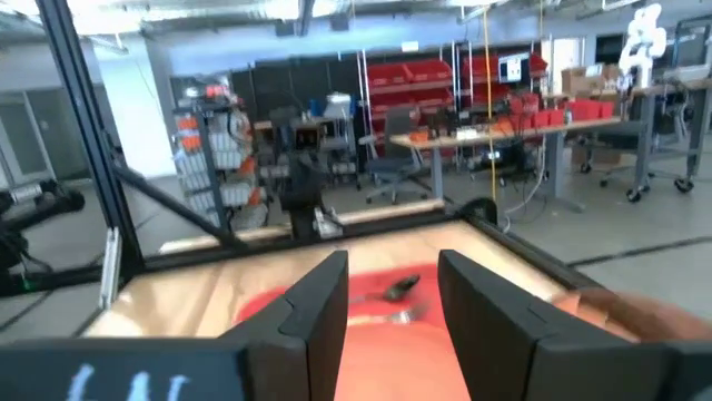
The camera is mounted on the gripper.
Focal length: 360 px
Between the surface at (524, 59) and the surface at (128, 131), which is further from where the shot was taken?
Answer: surface at (128, 131)
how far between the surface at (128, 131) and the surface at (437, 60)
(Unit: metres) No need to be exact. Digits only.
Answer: 4.2
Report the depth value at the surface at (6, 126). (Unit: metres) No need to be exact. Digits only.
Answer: 4.1
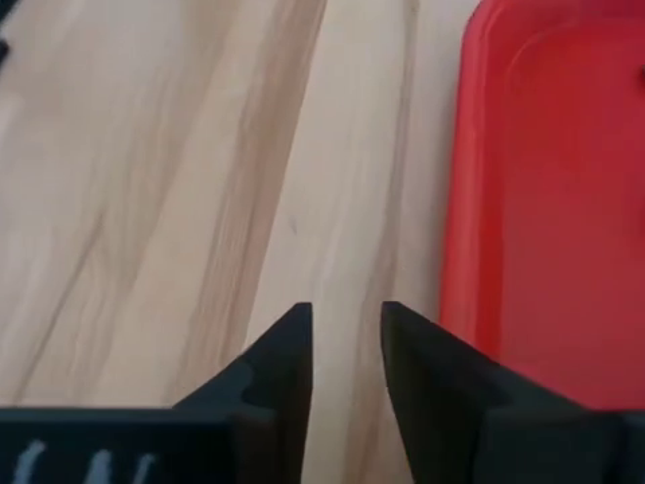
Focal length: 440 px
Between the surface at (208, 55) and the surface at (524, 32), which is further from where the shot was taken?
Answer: surface at (208, 55)
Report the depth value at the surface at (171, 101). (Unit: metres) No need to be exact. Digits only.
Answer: 0.2
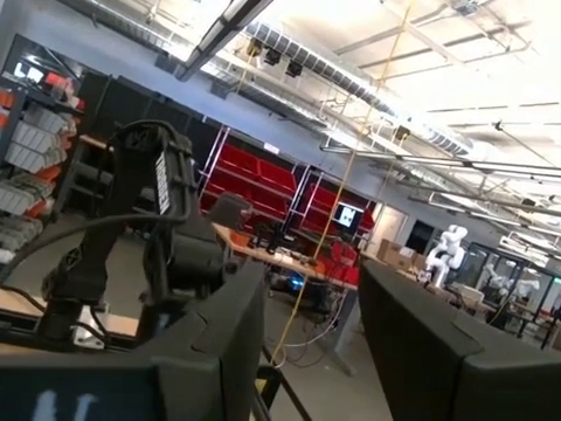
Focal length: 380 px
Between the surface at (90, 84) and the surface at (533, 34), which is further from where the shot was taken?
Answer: surface at (90, 84)
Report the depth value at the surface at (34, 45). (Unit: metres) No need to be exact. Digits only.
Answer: 4.5
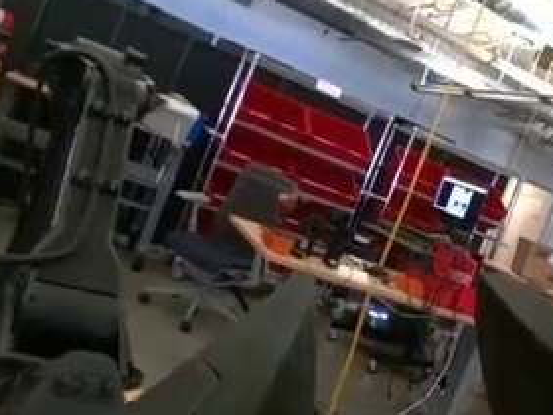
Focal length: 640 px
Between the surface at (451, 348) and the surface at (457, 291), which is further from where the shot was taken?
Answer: surface at (451, 348)
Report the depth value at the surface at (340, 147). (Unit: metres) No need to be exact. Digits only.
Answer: 4.9
